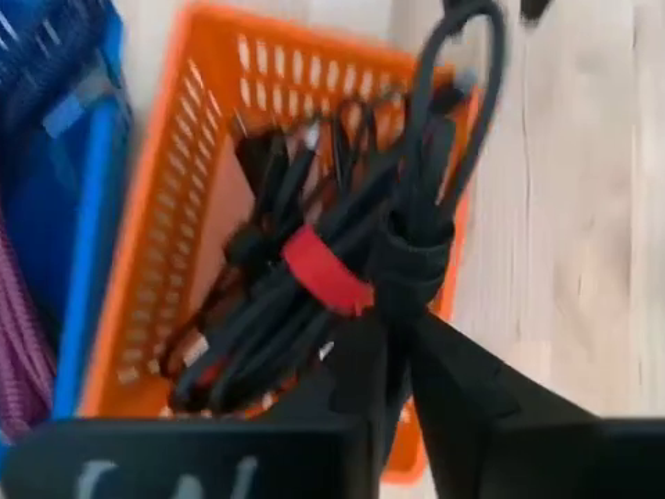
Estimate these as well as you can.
In the gripper's forward direction, the gap from the tips to the blue basket at column 58, row 236 measures 2.8 in.
Straight-line range from the fingertips to the orange basket at column 259, row 68: 5.0 in.
Pointing the fingers straight at the blue basket at column 58, row 236 calls for a shift of 5.1 in left and 0.1 in up.
